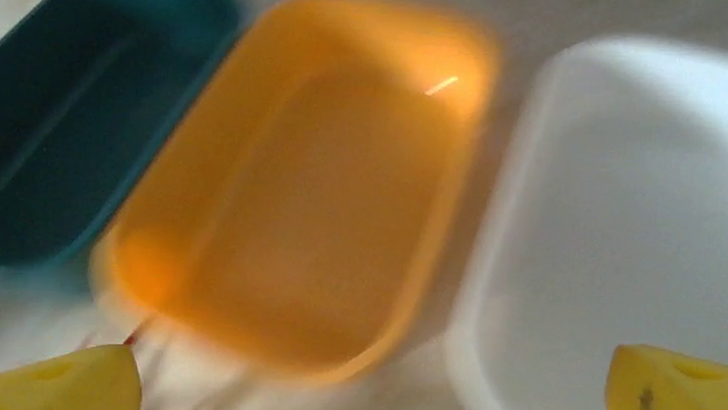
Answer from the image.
### Tell me whether the jaws would still fall short of the white plastic tub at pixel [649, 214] once pushed 50 cm along their axis.
no

### Distance from the jaw tips to the teal bin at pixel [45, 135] along the approach axis in cm? Roughly is fine.
30 cm

### Which side would I find the teal bin on relative to my fingers, left or right?
left

